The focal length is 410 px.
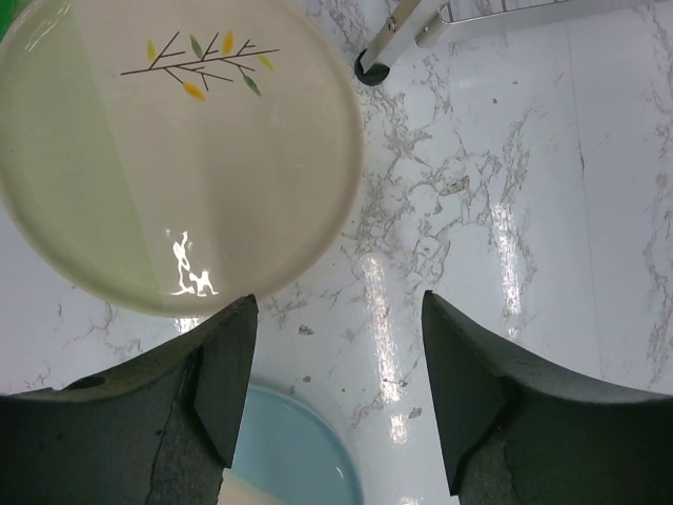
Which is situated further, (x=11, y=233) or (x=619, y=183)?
(x=619, y=183)

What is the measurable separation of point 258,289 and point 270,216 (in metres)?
0.049

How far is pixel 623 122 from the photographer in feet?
1.088

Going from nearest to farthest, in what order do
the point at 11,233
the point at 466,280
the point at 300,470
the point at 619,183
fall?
the point at 11,233 < the point at 300,470 < the point at 466,280 < the point at 619,183

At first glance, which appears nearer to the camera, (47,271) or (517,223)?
(47,271)

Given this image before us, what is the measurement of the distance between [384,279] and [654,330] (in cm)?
25.1

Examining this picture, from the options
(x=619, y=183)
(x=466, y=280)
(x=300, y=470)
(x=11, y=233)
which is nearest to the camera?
(x=11, y=233)

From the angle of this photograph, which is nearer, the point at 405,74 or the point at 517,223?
the point at 405,74

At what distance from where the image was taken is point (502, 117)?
12.01 inches

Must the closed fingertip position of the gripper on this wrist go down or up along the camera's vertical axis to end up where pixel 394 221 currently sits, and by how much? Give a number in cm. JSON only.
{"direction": "up", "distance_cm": 4.1}

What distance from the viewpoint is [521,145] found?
0.310 metres

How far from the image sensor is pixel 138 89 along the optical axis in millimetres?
245

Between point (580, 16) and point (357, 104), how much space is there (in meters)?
0.199

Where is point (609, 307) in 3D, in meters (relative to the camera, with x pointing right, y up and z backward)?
(0.221, -0.044, -0.338)

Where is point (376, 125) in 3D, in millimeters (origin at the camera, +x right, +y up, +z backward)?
(24, 88, -283)

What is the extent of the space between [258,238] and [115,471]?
0.211 m

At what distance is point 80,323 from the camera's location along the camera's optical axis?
244 millimetres

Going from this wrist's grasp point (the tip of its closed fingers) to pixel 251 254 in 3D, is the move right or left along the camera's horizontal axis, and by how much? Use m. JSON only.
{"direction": "left", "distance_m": 0.057}

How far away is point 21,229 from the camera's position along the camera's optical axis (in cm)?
22.5

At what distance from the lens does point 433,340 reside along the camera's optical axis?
131 millimetres

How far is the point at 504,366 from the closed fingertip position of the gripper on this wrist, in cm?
7.5

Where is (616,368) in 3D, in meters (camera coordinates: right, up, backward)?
(0.231, -0.096, -0.343)

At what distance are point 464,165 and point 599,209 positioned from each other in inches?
4.99

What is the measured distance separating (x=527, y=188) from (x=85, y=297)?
1.024 ft

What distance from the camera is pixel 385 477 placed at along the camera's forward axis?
0.298 metres

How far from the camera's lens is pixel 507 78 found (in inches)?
11.99

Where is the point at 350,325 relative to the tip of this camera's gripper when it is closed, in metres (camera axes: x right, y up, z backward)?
(0.007, -0.031, -0.136)
